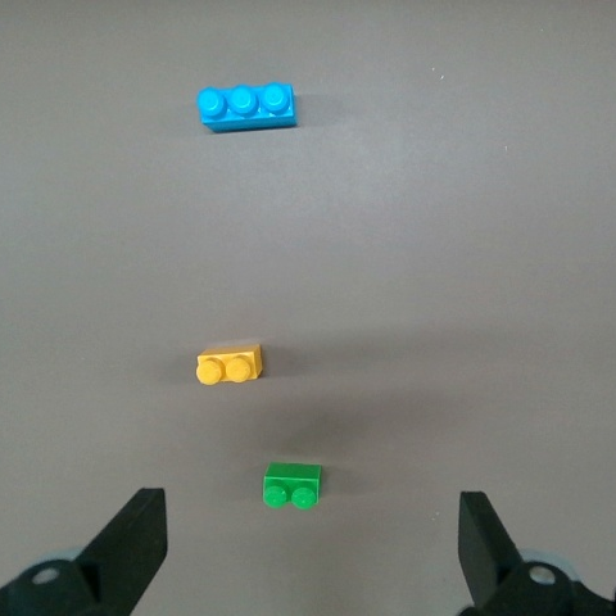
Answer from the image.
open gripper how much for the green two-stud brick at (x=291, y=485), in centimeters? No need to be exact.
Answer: I'd say 7cm.
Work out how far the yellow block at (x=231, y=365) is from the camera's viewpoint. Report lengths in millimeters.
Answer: 535mm, roughly.
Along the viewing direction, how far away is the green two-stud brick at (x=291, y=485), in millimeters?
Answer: 565mm.
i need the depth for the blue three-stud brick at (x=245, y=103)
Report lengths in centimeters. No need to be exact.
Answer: Estimated at 50cm.
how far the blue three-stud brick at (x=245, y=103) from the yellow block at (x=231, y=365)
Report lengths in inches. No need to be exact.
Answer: 11in or so.
